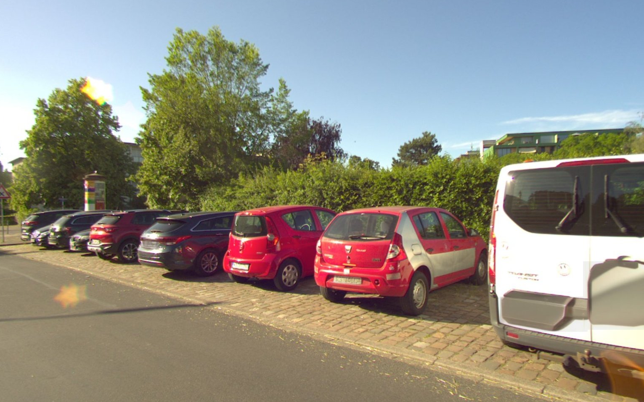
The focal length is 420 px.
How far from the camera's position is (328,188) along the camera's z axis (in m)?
14.6

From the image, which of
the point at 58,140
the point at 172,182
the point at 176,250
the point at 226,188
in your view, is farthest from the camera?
the point at 58,140

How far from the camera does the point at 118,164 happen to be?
2082 inches

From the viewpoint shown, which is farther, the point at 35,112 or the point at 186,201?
the point at 35,112

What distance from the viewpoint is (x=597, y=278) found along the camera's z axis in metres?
3.39

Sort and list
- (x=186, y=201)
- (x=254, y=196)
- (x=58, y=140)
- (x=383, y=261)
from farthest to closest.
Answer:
1. (x=58, y=140)
2. (x=186, y=201)
3. (x=254, y=196)
4. (x=383, y=261)

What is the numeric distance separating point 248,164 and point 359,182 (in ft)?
27.9

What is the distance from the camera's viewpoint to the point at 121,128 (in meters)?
56.3

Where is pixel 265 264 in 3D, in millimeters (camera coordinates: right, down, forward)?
(-1018, 1128, 7575)

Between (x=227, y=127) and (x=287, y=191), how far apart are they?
5.82 meters

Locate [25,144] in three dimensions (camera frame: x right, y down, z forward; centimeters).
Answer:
(-3487, -651, 4885)

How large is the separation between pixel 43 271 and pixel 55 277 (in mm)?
1398

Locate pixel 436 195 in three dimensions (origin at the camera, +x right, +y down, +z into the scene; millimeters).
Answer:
(3369, -150, 12425)

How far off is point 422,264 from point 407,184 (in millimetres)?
7279

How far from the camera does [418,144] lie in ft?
210

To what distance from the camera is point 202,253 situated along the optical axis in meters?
9.47

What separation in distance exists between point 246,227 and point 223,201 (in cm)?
1072

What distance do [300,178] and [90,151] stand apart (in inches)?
1814

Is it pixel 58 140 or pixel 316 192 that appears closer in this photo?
pixel 316 192

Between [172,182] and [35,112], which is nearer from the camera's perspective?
[172,182]

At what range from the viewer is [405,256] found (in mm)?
5729

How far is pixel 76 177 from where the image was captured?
48564mm

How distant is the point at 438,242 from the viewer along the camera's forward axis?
21.5ft
